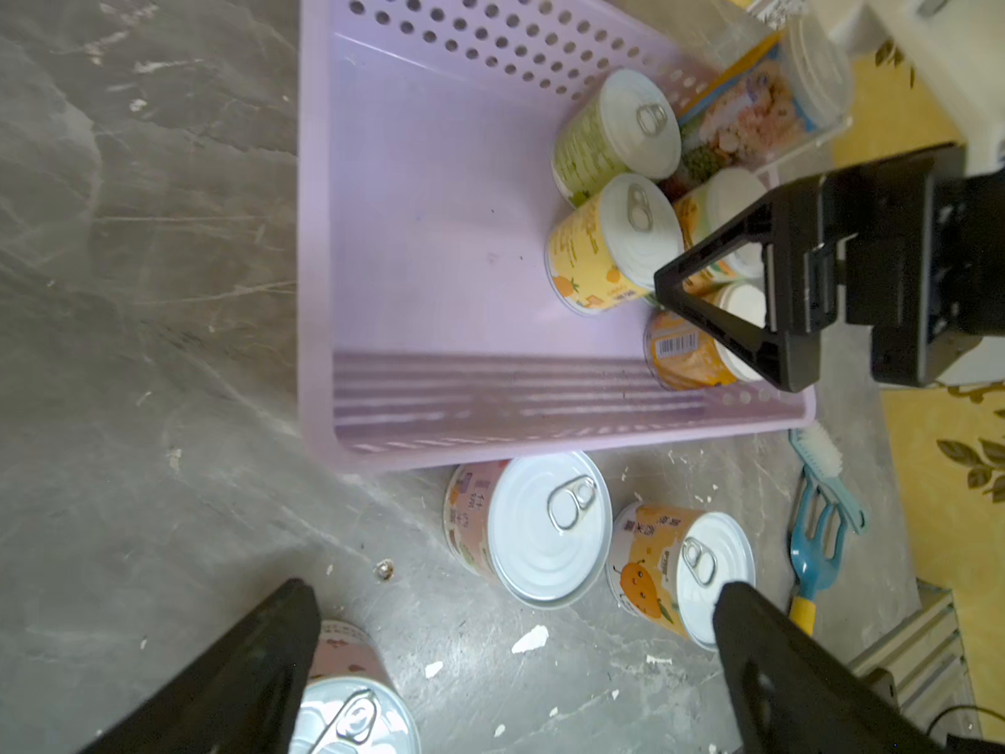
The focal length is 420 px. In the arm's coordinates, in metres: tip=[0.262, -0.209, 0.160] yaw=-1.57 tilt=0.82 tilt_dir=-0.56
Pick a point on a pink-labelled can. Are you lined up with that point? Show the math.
Pink-labelled can: at (525, 509)
Going straight down, the gripper lands at: (367, 519)
Gap right in the picture ~ 0.064 m
Gap up in the picture ~ 0.007 m
Picture right, in the arm's axes = (cos(yaw), sin(yaw)) = (cos(-1.57), sin(-1.57)) = (0.001, -1.000)
Picture up, in the arm's axes = (-sin(yaw), cos(yaw)) = (1.000, 0.001)
Move = gap right * picture right + gap up * picture up = 0.064 * (0.001, -1.000) + 0.007 * (1.000, 0.001) = (0.007, -0.064) m
Goal = tip + move = (0.262, -0.209) + (0.007, -0.064) = (0.269, -0.273) m
Length of the move = sqrt(0.007**2 + (-0.064)**2) = 0.064 m
Lined up (within 0.02 m)? 0.064 >= 0.02, so no
